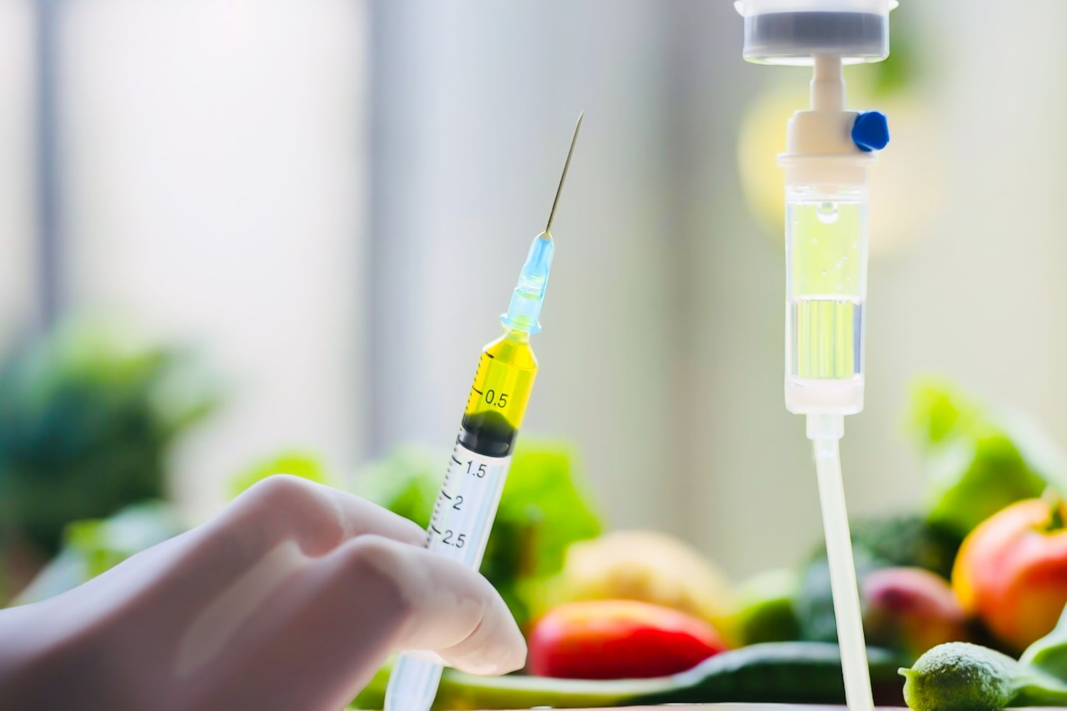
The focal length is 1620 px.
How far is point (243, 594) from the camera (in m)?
0.321
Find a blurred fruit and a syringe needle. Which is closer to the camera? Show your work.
Blurred fruit: at (619, 641), depth ~ 47.5 cm
Syringe needle: at (564, 171), depth ~ 35.9 cm
Comparison: 35.9 < 47.5
Closer to the camera: syringe needle
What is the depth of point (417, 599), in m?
0.321
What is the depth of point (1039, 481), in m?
0.507
